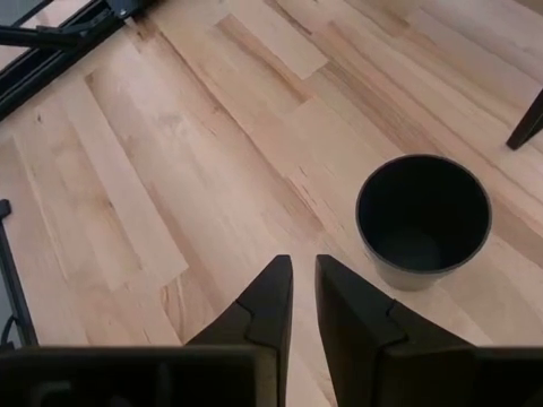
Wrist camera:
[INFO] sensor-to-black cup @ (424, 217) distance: 0.308m
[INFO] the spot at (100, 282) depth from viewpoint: 0.418m
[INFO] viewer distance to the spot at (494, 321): 0.301m
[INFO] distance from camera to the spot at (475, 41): 0.400m
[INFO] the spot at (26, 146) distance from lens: 0.543m
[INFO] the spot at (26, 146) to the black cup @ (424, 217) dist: 0.559m
